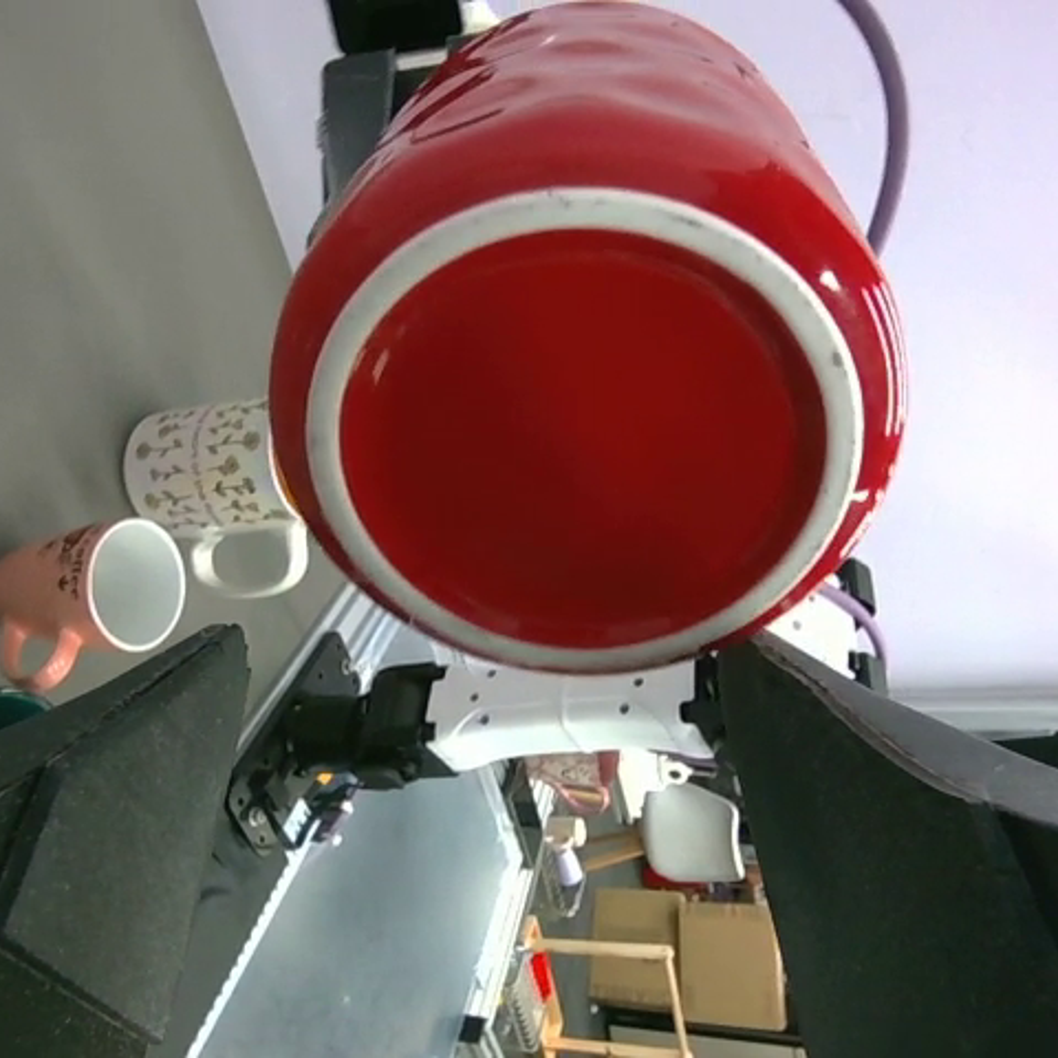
The pink mug at (x=102, y=585) would end up on which side, left or right, if the picture were turned through 360°?
1. right 2. left
2. left
If you set aside whichever of the pink mug at (x=102, y=585) and the red mug at (x=587, y=358) is farther from the camera, is the pink mug at (x=102, y=585) what remains?
1. yes 2. no
2. no
Sweeping your eyes across this photo in one direction, from which side, right or left, should you start so that the red mug at (x=587, y=358) is seen before the pink mug at (x=102, y=585)?
1. left 2. right
2. right
Suppose the picture is drawn on a screen starting at its bottom row. Which shows up first, the red mug at (x=587, y=358) or the pink mug at (x=102, y=585)?
1. the pink mug 2. the red mug
1. the pink mug
